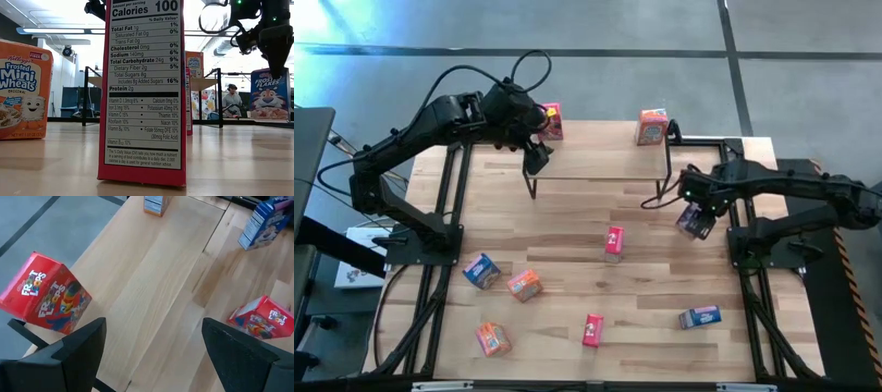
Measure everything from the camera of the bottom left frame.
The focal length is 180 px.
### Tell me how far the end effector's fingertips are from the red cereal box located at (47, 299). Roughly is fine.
~6 in

